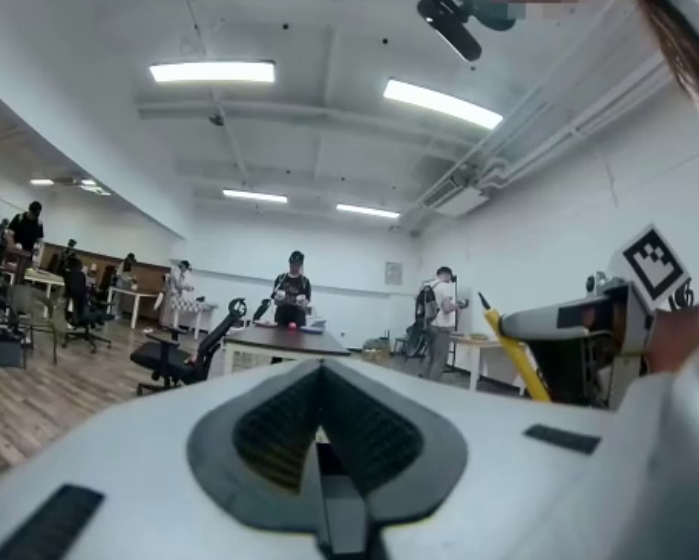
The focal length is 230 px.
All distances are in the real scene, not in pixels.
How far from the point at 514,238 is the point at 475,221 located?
0.919 metres

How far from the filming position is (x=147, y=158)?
256.1cm

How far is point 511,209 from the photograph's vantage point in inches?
123.05

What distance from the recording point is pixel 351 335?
5210mm

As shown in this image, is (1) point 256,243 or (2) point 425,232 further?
(2) point 425,232

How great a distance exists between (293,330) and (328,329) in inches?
117.18

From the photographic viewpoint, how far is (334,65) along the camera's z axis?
6.204 ft

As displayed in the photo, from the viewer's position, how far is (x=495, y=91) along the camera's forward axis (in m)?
2.092

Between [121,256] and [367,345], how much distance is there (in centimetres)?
571.2

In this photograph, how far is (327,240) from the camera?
5180 mm

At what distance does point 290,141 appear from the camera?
3128 mm

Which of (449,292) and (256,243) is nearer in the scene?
(449,292)

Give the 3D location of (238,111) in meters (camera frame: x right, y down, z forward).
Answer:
(-1.435, -2.234, 2.344)

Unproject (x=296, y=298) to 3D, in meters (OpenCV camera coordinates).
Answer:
(-0.571, 0.208, 2.477)

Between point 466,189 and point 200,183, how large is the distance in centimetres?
511.9

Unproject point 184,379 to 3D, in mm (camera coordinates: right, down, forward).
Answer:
(-1187, 785, 1417)

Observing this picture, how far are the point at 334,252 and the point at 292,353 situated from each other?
398.1cm

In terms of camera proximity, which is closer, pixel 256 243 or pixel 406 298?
pixel 256 243

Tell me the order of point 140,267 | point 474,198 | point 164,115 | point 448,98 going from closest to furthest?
point 448,98 < point 164,115 < point 474,198 < point 140,267

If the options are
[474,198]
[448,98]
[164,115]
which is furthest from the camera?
[474,198]

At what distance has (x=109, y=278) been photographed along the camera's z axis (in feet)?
11.006

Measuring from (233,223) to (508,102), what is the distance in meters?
5.444

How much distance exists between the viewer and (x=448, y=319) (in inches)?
112.59
